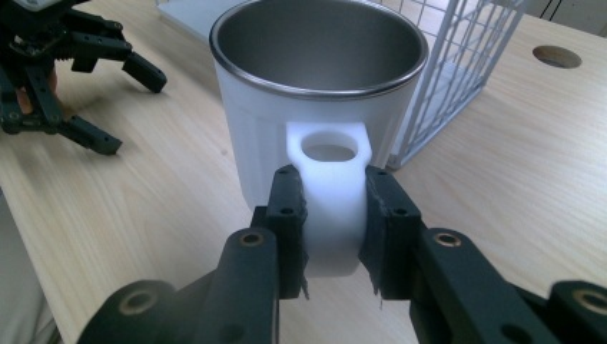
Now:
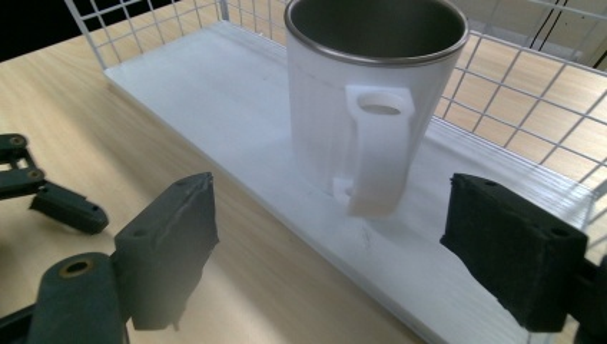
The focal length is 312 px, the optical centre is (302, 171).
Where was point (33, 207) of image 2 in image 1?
[124, 68]
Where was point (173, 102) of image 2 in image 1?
[207, 24]
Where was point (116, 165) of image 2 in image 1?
[168, 61]
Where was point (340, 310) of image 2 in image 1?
hidden
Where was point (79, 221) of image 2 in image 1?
[150, 79]
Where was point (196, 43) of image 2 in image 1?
out of view
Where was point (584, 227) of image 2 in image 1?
[468, 94]
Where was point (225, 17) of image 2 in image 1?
out of view
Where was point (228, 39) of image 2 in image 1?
out of view
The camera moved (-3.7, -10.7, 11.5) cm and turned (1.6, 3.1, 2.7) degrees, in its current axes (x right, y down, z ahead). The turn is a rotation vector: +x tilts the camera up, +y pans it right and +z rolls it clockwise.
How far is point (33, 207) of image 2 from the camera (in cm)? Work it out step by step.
Match in image 1: (124, 68)
Lens distortion: small
Without the rotation = (124, 68) rotated by (-1.6, -3.1, -2.7) degrees = (98, 83)
Disparity in y = 83 - 207 = -124 px
Pixels from centre = 83 - 171 = -88 px
Depth = (focal length · move down - pixels from centre · move ahead) / disparity = (312 · (-10.7) - (-88) · 11.5) / (-124) = (-3338.4 - (-1012)) / (-124) = -2326.4 / (-124) = 18.8 cm
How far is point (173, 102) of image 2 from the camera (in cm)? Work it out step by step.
Match in image 1: (207, 24)
Lens distortion: small
Without the rotation = (207, 24) rotated by (-1.6, -3.1, -2.7) degrees = (183, 37)
Disparity in y = 37 - 102 = -65 px
Pixels from centre = 37 - 171 = -134 px
Depth = (focal length · move down - pixels from centre · move ahead) / disparity = (312 · (-10.7) - (-134) · 11.5) / (-65) = (-3338.4 - (-1541)) / (-65) = -1797.4 / (-65) = 27.7 cm
